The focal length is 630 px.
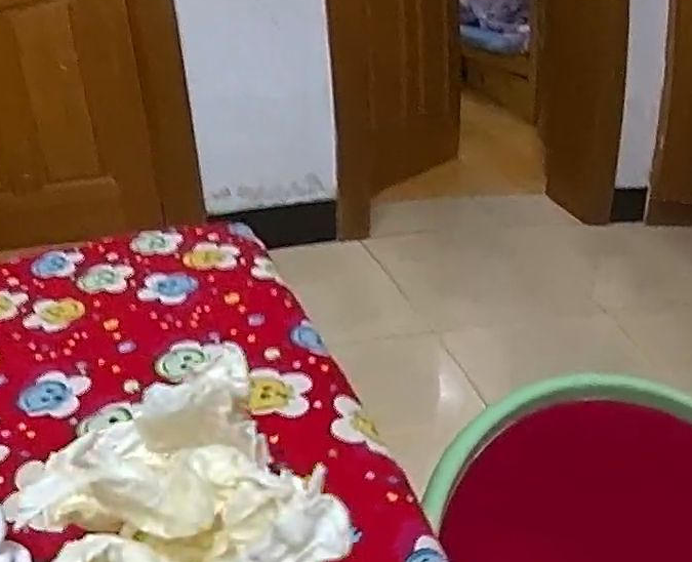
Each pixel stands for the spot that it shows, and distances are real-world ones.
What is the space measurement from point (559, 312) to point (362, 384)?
60.0cm

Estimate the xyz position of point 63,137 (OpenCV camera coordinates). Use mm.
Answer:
(-751, -435, 1614)

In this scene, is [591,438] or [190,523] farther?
[591,438]

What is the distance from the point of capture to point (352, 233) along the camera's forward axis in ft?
5.81

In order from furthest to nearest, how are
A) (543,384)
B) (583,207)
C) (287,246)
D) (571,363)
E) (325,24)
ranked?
1. (583,207)
2. (287,246)
3. (325,24)
4. (571,363)
5. (543,384)

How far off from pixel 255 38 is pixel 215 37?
0.310 ft

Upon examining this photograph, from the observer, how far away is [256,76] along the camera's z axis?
148.4 centimetres

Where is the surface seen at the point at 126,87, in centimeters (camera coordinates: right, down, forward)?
(-53.9, -53.9, 156.0)

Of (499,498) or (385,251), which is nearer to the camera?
(499,498)

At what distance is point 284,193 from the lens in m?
1.66

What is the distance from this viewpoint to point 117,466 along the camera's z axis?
3.92 inches

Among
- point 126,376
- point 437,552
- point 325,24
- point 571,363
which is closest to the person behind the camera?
point 437,552

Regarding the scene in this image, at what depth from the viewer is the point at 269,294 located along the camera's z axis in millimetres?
380

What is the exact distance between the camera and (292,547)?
9.0cm

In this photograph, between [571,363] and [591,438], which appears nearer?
[591,438]

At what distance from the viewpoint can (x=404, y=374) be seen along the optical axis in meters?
1.26

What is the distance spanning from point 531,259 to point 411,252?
1.151 feet

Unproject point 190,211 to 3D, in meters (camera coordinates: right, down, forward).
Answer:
(-0.391, -0.185, 1.592)

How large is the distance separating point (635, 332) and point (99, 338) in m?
1.43

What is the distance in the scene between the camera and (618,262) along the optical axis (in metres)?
1.81

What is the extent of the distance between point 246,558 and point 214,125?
59.52 inches

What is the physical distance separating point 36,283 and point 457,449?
0.973 ft

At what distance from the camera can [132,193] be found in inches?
66.96
